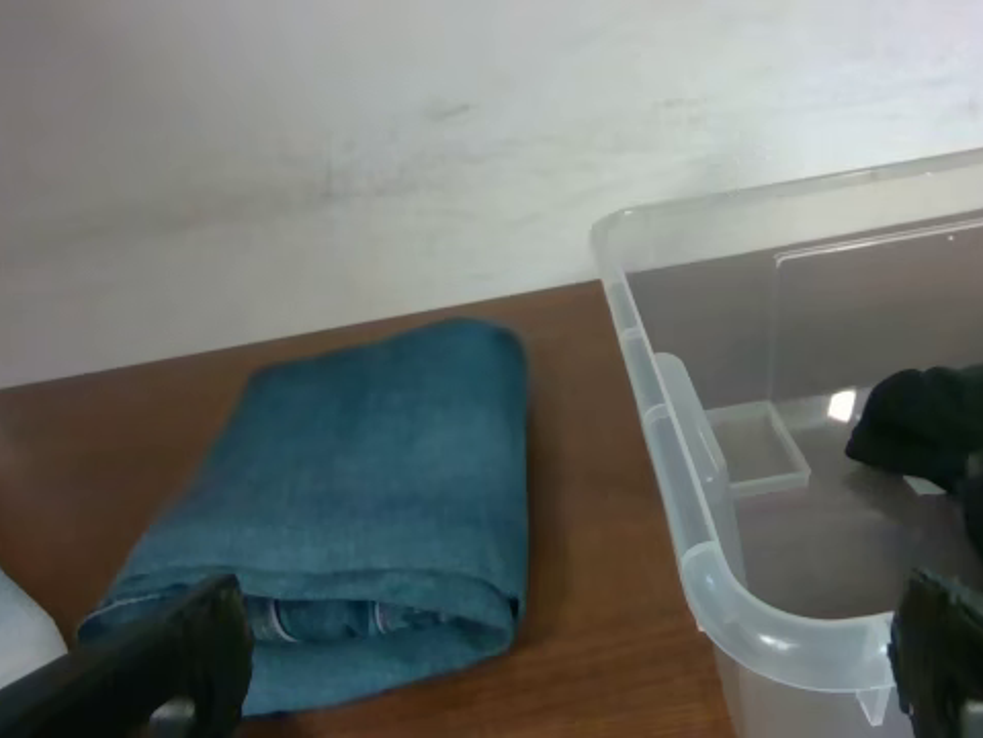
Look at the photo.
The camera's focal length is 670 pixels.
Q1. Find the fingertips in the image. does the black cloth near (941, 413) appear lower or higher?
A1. higher

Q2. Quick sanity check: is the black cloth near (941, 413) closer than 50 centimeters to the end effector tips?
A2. yes

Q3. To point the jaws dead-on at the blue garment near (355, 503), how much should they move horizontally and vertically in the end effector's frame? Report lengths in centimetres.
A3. 10.6 centimeters to the left, 12.4 centimeters down

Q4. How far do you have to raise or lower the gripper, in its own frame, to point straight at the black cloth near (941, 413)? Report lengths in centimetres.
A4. 8.5 centimeters down

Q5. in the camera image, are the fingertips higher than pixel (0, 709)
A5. yes

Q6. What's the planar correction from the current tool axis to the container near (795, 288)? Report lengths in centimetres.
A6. 12.2 centimeters to the right, 5.0 centimeters down

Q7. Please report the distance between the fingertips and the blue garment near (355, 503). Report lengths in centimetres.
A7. about 24.7 centimeters

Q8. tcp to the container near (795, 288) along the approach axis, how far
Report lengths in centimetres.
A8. about 28.5 centimeters

